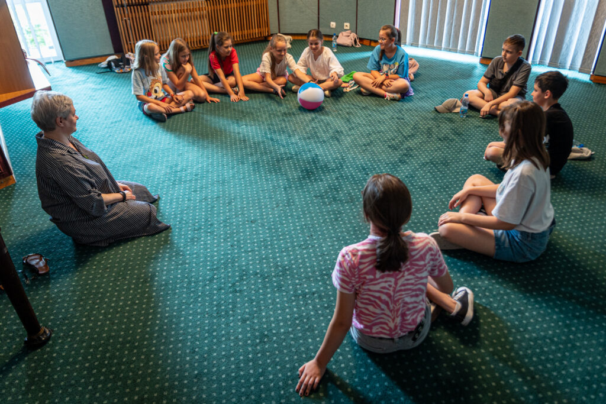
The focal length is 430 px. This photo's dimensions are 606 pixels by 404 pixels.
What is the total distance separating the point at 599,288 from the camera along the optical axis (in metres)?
2.00

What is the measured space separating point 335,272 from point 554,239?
5.15 ft

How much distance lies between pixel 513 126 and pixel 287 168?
1685 mm

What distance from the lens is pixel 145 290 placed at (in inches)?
82.7

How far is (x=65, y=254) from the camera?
7.73 feet

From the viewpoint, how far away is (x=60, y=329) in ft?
6.24

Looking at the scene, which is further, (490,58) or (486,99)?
(490,58)

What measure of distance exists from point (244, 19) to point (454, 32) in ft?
9.83

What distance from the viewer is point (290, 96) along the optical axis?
4543 mm

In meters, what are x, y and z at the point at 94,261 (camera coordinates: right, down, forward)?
(-1.11, 0.32, 2.30)

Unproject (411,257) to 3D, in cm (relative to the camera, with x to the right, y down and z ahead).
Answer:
(35, 18, 138)

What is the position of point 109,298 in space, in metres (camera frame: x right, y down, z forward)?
(-0.93, 0.46, 2.06)

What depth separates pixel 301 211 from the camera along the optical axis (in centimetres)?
267

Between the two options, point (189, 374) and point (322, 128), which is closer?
point (189, 374)

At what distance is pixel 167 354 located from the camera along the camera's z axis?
5.80 ft

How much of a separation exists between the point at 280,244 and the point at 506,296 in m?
1.16

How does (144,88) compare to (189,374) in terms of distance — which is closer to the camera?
(189,374)

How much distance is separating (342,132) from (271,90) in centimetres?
128

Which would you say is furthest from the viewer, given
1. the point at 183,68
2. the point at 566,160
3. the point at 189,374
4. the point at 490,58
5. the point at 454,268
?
the point at 490,58

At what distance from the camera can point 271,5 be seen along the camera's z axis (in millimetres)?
6465

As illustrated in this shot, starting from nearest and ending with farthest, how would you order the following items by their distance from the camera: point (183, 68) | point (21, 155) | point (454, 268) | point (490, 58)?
1. point (454, 268)
2. point (21, 155)
3. point (183, 68)
4. point (490, 58)

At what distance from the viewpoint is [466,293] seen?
1.88 m

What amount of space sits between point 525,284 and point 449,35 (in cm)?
448
